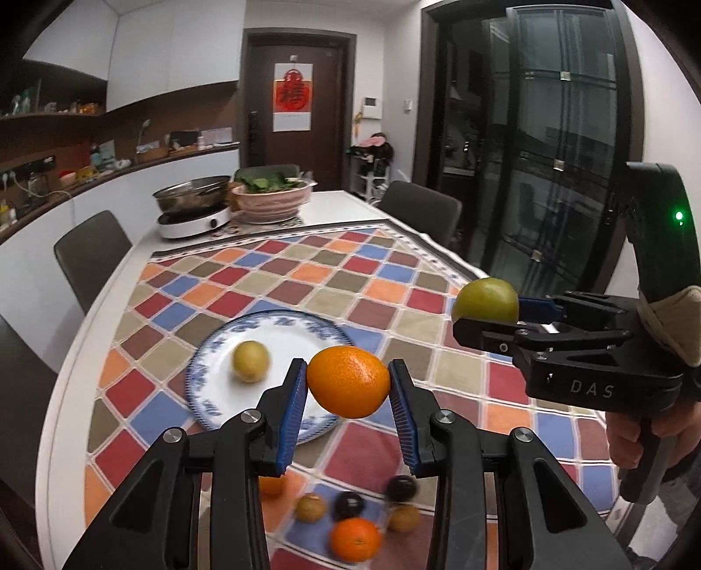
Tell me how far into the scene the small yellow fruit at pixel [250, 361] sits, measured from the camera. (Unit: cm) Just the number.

27.5

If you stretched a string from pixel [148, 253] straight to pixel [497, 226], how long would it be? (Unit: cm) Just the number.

166.1

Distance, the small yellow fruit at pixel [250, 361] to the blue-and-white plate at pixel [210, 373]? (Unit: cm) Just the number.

7.0

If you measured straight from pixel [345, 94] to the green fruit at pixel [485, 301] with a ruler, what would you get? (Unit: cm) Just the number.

245.0

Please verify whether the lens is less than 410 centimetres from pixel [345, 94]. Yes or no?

Yes.

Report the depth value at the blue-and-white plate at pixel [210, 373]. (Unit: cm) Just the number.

29.3

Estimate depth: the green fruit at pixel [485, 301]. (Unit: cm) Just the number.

15.1

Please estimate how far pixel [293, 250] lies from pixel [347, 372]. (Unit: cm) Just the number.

54.4

